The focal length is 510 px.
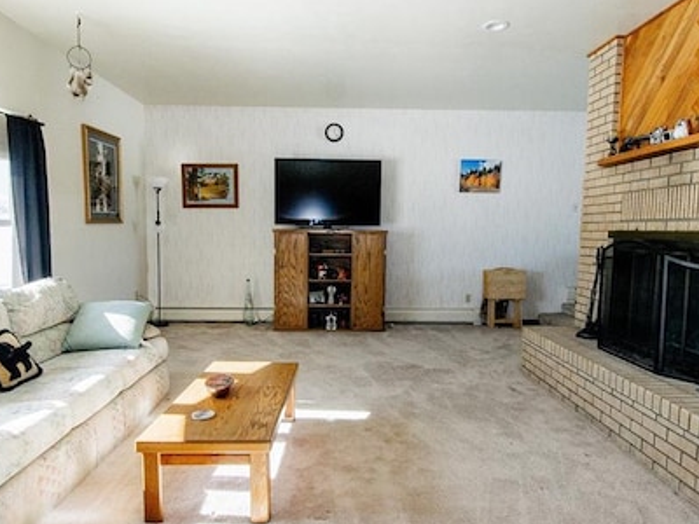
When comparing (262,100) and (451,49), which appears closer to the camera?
(451,49)

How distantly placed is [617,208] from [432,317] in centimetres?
292

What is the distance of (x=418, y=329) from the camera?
19.3 feet

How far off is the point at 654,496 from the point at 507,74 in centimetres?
366

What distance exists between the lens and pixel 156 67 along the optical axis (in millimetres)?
4481

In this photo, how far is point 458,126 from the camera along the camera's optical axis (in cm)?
617

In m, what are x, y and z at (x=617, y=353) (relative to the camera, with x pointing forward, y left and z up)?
(3.32, -1.72, -0.59)

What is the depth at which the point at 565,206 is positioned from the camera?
6.33 meters

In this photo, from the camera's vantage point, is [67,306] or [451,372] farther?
[451,372]

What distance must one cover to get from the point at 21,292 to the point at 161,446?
1796 millimetres

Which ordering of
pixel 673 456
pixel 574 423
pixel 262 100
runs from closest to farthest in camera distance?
pixel 673 456 → pixel 574 423 → pixel 262 100

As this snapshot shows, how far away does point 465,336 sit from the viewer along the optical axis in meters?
5.57

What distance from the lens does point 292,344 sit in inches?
199

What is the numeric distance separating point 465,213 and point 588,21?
294 cm

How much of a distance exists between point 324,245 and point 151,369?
9.76ft

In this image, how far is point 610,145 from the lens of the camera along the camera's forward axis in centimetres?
377

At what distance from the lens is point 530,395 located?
3634 mm

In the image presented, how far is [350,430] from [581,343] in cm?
185

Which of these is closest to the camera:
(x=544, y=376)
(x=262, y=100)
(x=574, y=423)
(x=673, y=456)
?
(x=673, y=456)

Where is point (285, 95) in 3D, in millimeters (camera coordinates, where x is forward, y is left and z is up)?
(5463, 679, 1752)

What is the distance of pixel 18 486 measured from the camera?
1854mm

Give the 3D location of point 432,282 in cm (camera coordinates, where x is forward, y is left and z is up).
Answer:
(627, -100, -25)

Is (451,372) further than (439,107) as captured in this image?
No
